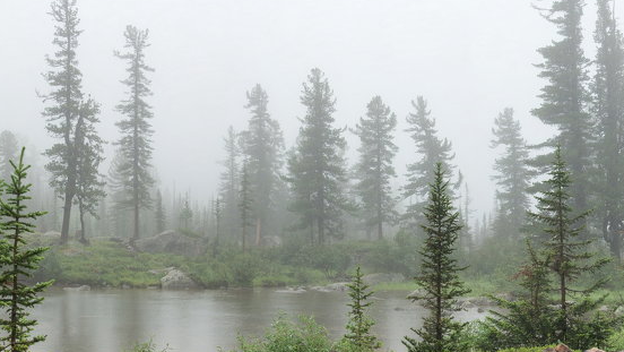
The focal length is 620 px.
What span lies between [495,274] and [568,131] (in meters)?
10.5

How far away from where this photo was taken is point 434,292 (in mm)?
9668

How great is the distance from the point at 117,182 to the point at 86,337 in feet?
210

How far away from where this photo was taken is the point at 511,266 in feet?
121

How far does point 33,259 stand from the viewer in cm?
467

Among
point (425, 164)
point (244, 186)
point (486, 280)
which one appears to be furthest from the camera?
point (425, 164)

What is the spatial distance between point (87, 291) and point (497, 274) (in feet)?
76.3

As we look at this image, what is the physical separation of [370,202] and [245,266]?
928 inches

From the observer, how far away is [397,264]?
4329 centimetres

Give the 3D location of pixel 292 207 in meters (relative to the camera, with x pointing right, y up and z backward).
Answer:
(-1.84, -2.72, -53.27)

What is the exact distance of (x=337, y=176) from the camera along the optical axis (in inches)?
2163

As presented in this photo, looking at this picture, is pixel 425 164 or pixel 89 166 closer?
pixel 89 166

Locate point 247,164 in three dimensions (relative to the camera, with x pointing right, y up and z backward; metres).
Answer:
(-7.28, 1.25, -67.09)

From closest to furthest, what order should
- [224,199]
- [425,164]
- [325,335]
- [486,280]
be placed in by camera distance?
[325,335]
[486,280]
[425,164]
[224,199]

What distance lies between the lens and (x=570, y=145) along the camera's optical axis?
39878 millimetres

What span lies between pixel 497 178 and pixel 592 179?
1070 inches

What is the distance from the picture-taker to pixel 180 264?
132 ft

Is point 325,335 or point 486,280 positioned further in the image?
point 486,280

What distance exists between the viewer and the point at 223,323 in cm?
2071

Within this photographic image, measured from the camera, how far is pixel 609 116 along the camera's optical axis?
3967cm

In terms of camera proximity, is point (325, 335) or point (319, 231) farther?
point (319, 231)

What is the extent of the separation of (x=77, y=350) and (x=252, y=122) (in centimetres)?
5609

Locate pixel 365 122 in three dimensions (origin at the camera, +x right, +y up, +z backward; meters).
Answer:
(5.15, 5.27, -61.19)
